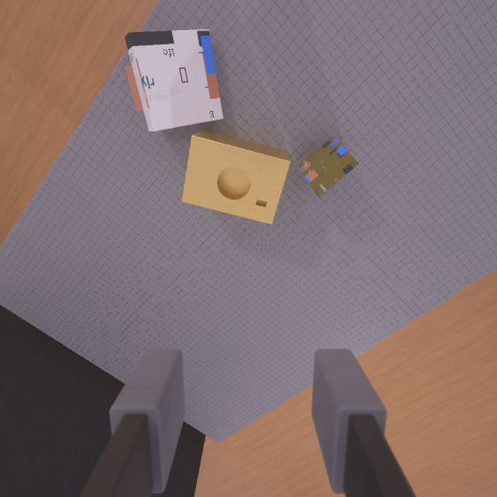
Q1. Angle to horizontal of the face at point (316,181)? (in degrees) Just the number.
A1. 0

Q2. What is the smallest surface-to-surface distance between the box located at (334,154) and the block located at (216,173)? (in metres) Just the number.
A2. 0.017

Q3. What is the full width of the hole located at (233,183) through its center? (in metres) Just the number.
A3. 0.036

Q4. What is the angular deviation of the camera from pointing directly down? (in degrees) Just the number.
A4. 26

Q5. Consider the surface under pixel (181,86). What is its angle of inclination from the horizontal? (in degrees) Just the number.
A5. 36

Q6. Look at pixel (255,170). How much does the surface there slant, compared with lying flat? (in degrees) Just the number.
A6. 0

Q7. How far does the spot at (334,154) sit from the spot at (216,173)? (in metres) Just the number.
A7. 0.122

